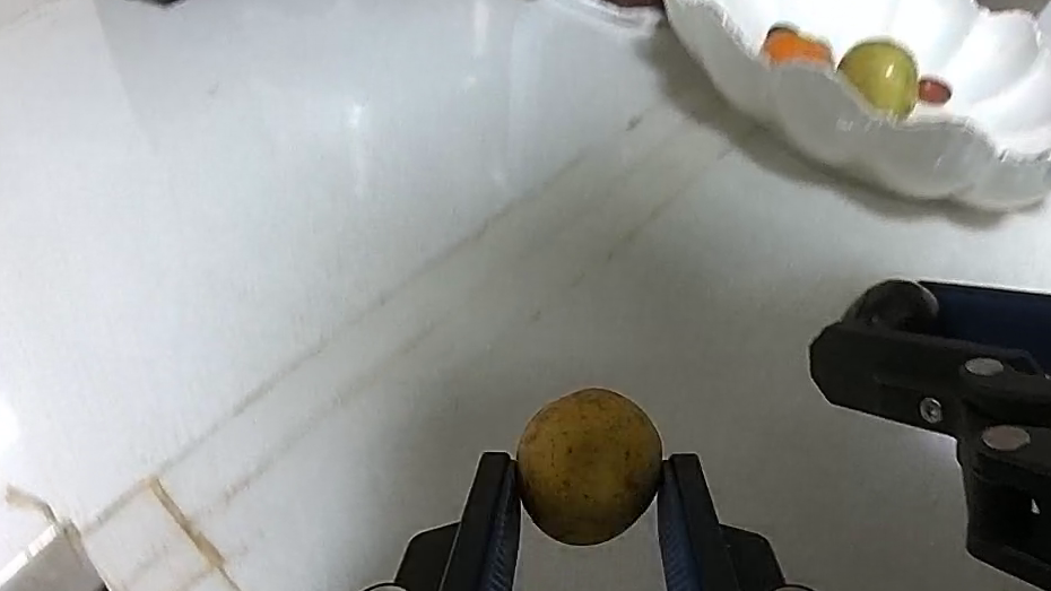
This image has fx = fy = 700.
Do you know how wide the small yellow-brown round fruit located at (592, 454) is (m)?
Probably around 0.024 m.
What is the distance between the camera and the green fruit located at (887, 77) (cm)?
The green fruit located at (887, 77) sits about 32.8 cm away.
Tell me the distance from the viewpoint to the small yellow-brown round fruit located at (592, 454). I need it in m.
That's 0.110 m.
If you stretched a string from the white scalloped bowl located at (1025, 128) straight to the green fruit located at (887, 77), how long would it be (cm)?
That's roughly 12.6 cm.
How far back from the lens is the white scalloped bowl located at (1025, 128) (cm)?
Close to 36.7 cm.
